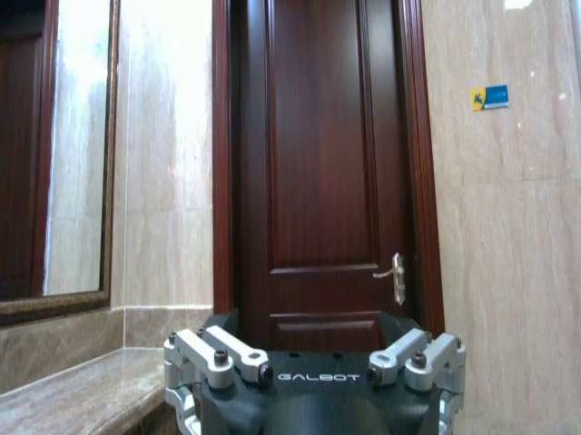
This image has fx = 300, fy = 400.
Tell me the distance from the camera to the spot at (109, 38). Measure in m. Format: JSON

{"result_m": 1.17}

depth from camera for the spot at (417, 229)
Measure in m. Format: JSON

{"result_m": 1.08}

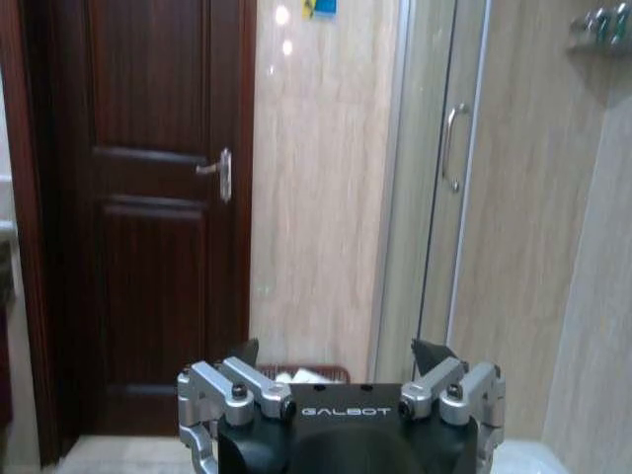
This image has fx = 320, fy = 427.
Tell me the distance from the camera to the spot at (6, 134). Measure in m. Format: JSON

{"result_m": 1.12}

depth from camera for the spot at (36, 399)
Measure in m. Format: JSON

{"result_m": 1.26}

